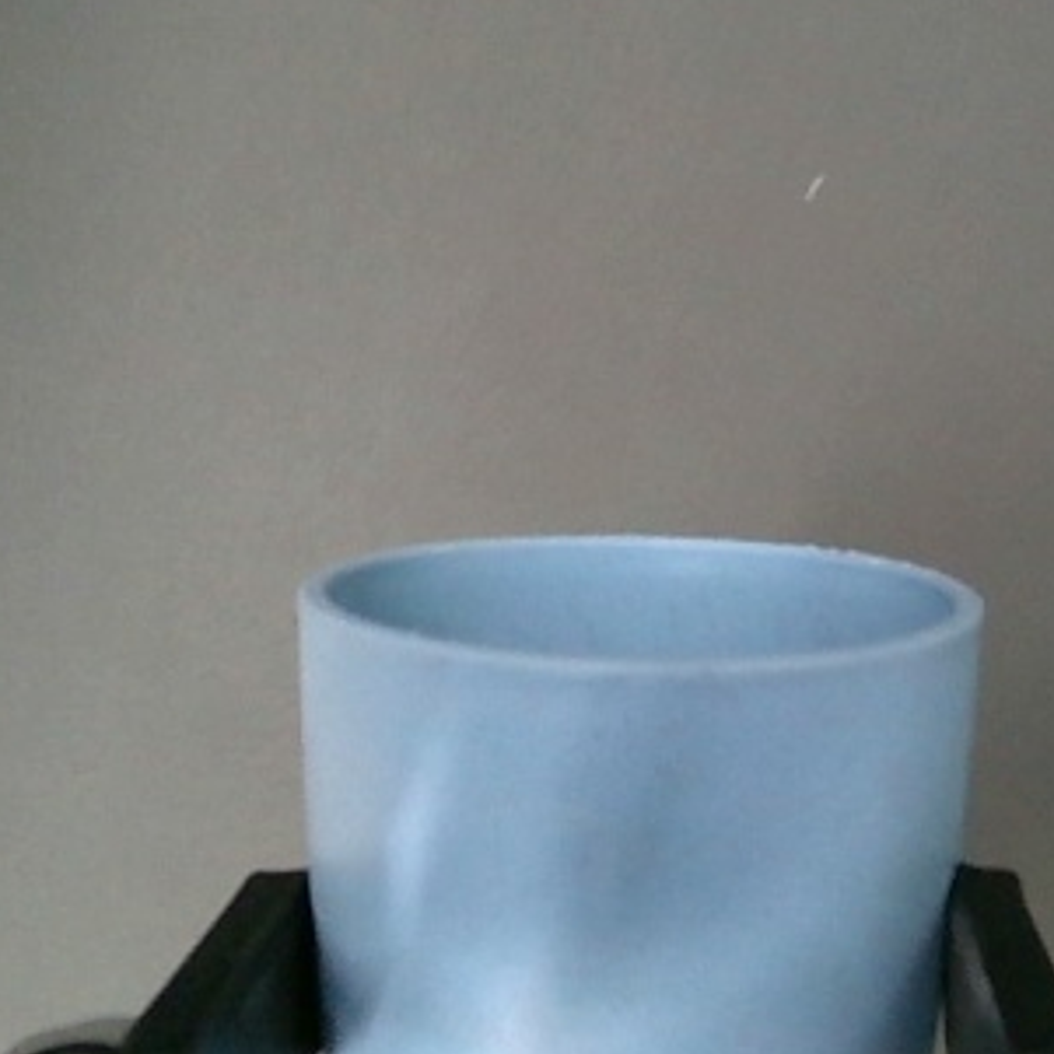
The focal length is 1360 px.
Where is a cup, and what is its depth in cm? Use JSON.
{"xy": [639, 782], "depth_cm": 12.0}
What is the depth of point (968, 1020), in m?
0.134
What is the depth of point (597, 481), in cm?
49.2
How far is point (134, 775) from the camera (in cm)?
56.0
